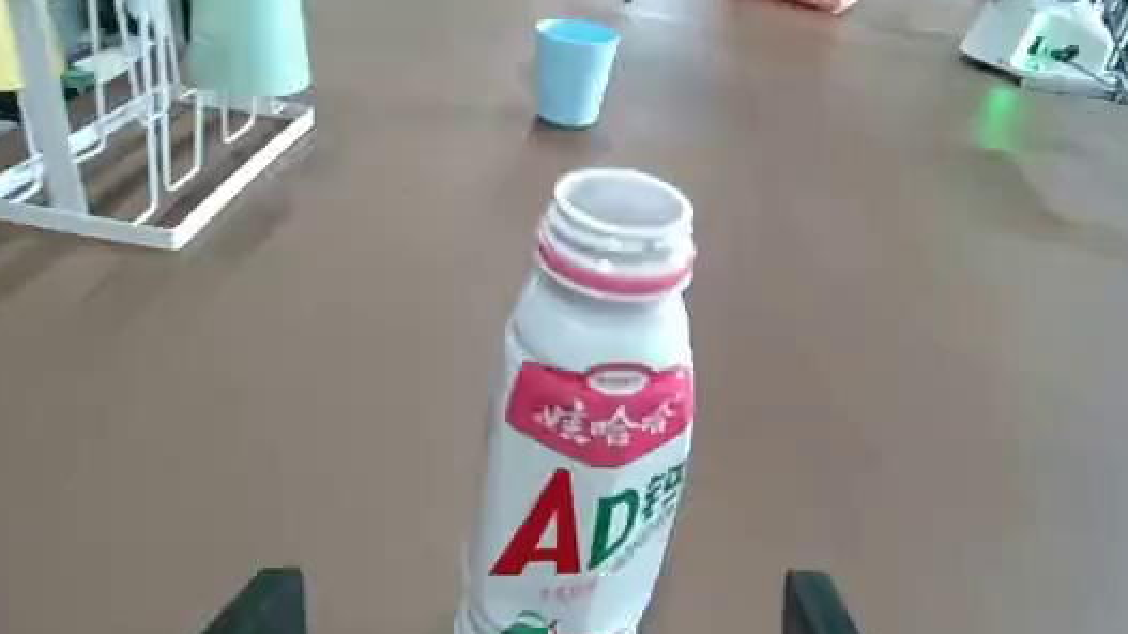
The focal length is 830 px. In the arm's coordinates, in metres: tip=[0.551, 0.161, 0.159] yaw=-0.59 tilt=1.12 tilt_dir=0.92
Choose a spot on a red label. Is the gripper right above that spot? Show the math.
Red label: at (606, 414)
Where the gripper would land: below the image
Gap right in the image: about 0.012 m
Gap up in the image: about 0.062 m
Image right, in the arm's axes = (cos(yaw), sin(yaw)) = (cos(-0.59), sin(-0.59)) = (0.831, -0.556)
Image up, in the arm's axes = (-sin(yaw), cos(yaw)) = (0.556, 0.831)
Move = gap right * image right + gap up * image up = 0.012 * (0.831, -0.556) + 0.062 * (0.556, 0.831) = (0.044, 0.045) m
New position = tip + move = (0.551, 0.161) + (0.044, 0.045) = (0.595, 0.206) m
Distance to move = sqrt(0.044^2 + 0.045^2) = 0.063 m
Lined up (within 0.02 m)? 0.063 >= 0.02, so no
